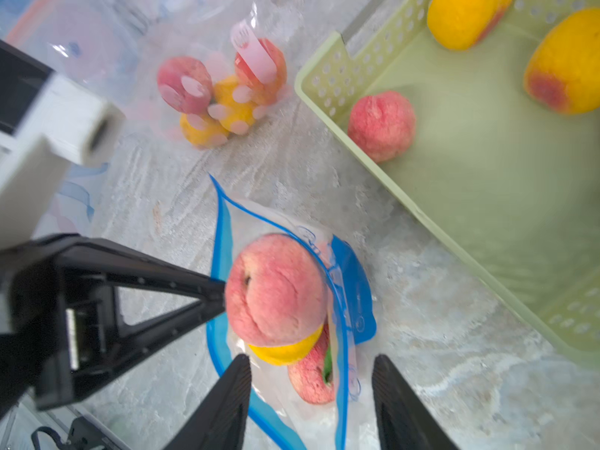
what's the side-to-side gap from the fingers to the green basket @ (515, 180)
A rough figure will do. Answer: right: 191 mm
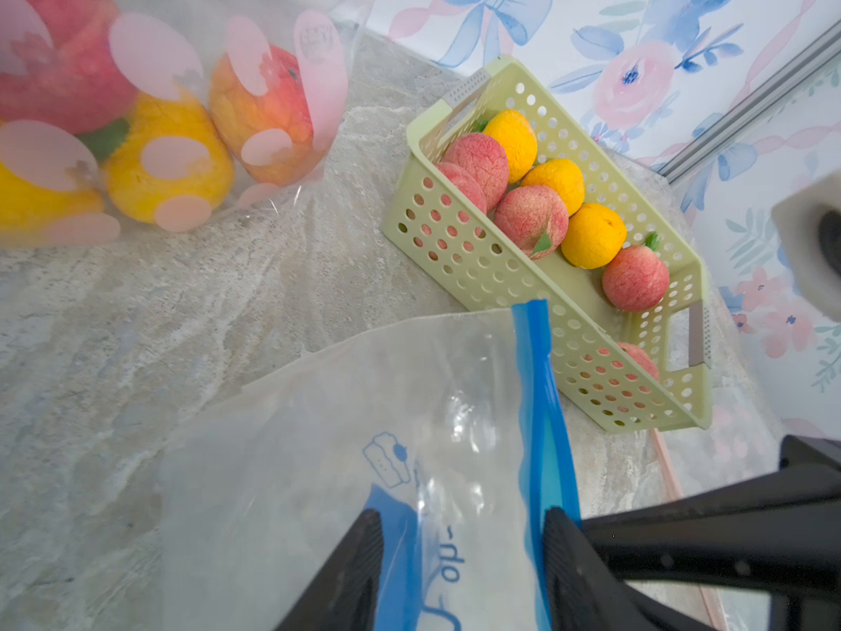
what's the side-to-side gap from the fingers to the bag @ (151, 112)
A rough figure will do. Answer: left: 116 mm
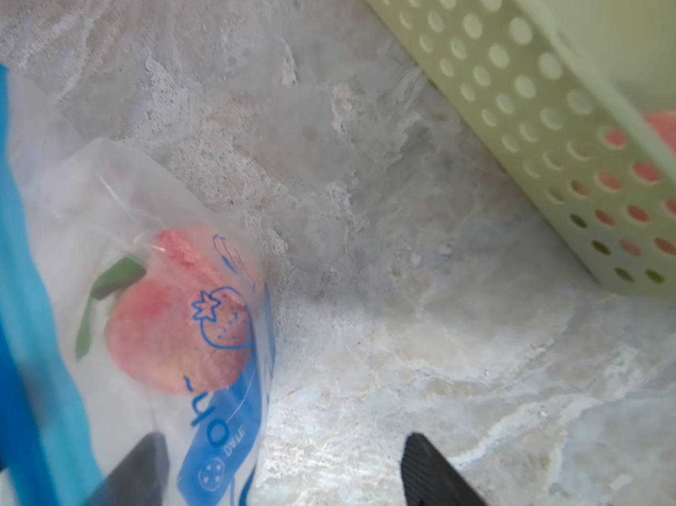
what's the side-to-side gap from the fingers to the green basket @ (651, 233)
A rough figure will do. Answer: right: 132 mm
